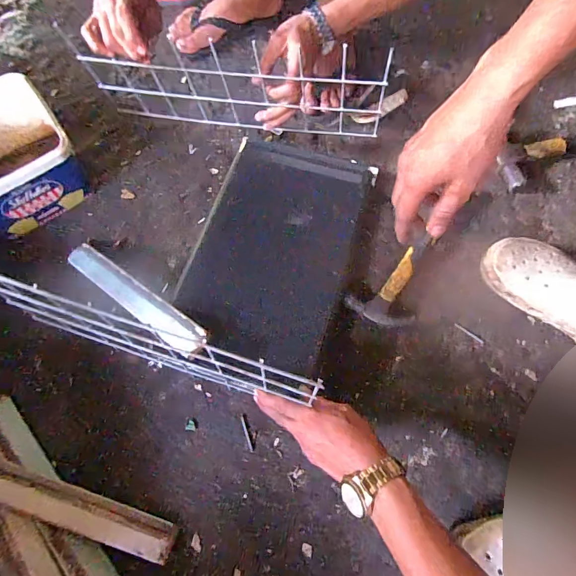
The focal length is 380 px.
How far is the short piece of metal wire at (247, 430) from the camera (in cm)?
49.5
